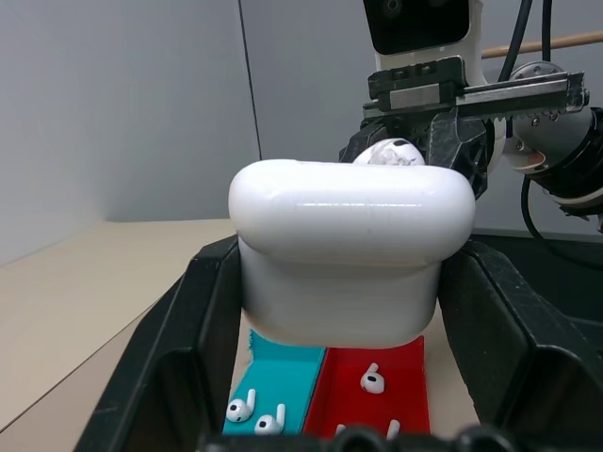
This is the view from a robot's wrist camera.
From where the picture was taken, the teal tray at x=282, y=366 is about 30.1 centimetres away.
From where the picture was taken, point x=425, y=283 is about 8.6 centimetres away.
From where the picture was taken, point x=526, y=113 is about 12.9 centimetres away.
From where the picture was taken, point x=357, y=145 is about 15.7 centimetres away.
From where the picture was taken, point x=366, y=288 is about 8.6 centimetres away.
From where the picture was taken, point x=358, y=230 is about 7.1 centimetres away.
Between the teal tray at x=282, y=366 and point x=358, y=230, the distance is 25.7 centimetres.
